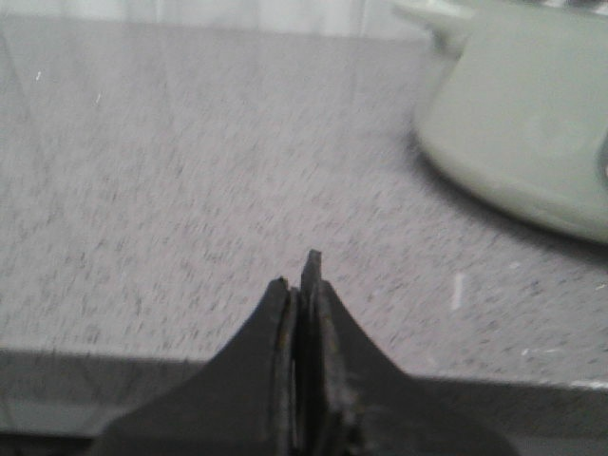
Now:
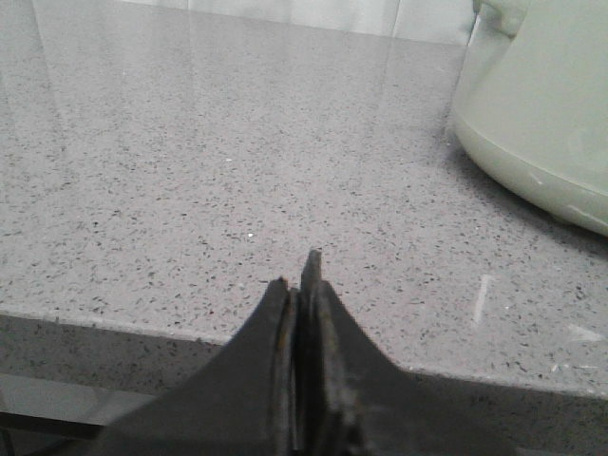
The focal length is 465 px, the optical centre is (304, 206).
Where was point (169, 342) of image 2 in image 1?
[159, 365]
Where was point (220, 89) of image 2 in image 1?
[194, 107]
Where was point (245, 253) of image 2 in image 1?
[226, 273]
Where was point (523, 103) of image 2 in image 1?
[476, 113]
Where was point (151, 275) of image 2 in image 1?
[138, 301]
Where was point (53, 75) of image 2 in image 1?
[29, 104]
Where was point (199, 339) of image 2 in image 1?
[186, 361]
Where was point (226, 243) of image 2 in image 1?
[207, 265]
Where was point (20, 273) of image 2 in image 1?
[15, 310]
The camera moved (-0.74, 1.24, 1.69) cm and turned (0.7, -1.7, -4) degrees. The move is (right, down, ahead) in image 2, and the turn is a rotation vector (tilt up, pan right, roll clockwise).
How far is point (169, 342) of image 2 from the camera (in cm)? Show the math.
Same point in image 1: (159, 365)
Lens distortion: small
Without the rotation = (159, 365) rotated by (-0.7, 1.7, 4) degrees = (163, 360)
Parallax in y = 360 - 342 = 18 px
Pixels from centre = 360 - 206 = 154 px
Depth = (focal length * move down - pixels from centre * move ahead) / parallax = (465 * 1.24 - 154 * 1.69) / 18 = (576.6 - 260.26) / 18 = 316.34 / 18 = 17.6 cm
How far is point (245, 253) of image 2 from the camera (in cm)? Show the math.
Same point in image 1: (226, 273)
Lens distortion: small
Without the rotation = (226, 273) rotated by (-0.7, 1.7, 4) degrees = (235, 273)
Parallax in y = 273 - 253 = 20 px
Pixels from centre = 273 - 206 = 67 px
Depth = (focal length * move down - pixels from centre * move ahead) / parallax = (465 * 1.24 - 67 * 1.69) / 20 = (576.6 - 113.23) / 20 = 463.37 / 20 = 23.2 cm
